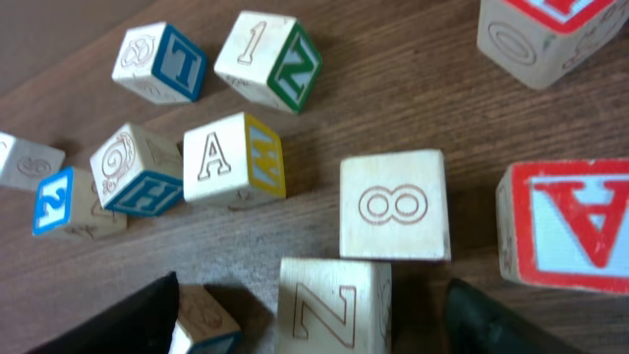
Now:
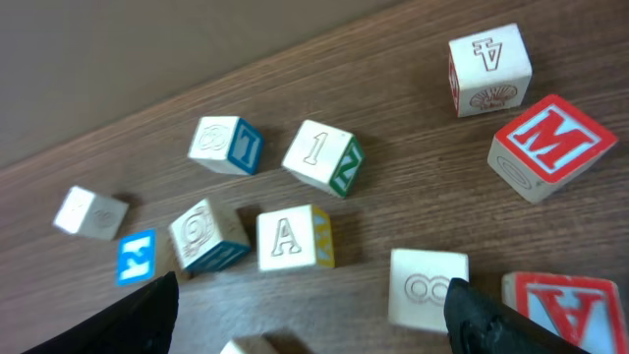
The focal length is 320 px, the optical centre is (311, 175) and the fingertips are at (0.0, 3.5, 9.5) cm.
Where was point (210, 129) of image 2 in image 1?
[135, 41]
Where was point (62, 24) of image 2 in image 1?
out of view
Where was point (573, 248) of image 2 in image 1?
[595, 142]
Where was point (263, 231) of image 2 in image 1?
[188, 151]
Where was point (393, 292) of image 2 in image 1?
[344, 215]
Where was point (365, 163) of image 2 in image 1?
[322, 69]
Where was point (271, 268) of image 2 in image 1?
[197, 195]
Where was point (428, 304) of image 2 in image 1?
[391, 223]
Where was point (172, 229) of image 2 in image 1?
[91, 164]
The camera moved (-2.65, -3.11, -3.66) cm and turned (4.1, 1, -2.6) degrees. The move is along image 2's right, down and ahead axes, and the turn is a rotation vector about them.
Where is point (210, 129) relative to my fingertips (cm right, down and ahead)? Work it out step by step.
Match in image 1: (135, 41)
Lens distortion: small
Without the rotation = (135, 41) rotated by (-4.1, -1, 2.6) degrees = (138, 58)
Disparity in x = 138 − 210 = -72 px
Pixels from centre = 138 − 311 = -173 px
Depth = (focal length × move right − pixels from centre × move ahead) / disparity = (320 × (-2.65) − (-173) × (-3.66)) / (-72) = (-848 − 633.18) / (-72) = -1481.18 / (-72) = 20.6 cm
Right of the camera = (x − centre x) × depth / focal length = (210 − 311) × 20.6 / 320 = -6.5 cm
Down from the camera = (y − centre y) × depth / focal length = (129 − 175) × 20.6 / 320 = -3.0 cm
Offset = (right, down, depth) − fingertips = (-6.5, -3.0, 20.6) − (0.0, 3.5, 9.5) = (-6.5, -6.5, 11.1) cm
Between the fingers? no
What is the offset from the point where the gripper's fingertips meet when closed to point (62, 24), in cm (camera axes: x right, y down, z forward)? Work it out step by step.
Match in image 1: out of view, so can't triangulate
Depth by eye ≈ 20.6 cm
Right of the camera ≈ -16.3 cm
Down from the camera ≈ -9.9 cm
Offset = (right, down, depth) − fingertips = (-16.3, -9.9, 20.6) − (0.0, 3.5, 9.5) = (-16.3, -13.4, 11.1) cm
Between the fingers? no
